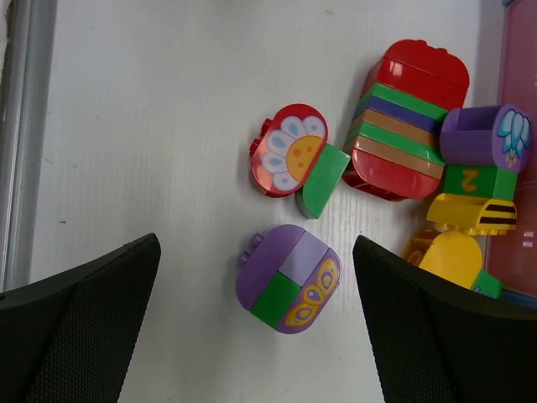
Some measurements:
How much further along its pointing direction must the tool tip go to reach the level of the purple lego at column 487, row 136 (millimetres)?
72mm.
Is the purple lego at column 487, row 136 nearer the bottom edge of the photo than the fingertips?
No.
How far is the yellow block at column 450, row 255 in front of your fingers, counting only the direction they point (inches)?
1.3in.
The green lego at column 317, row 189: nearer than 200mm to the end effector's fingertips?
Yes.
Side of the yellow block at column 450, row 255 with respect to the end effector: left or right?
Right.
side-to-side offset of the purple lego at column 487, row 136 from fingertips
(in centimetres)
13.5cm right.
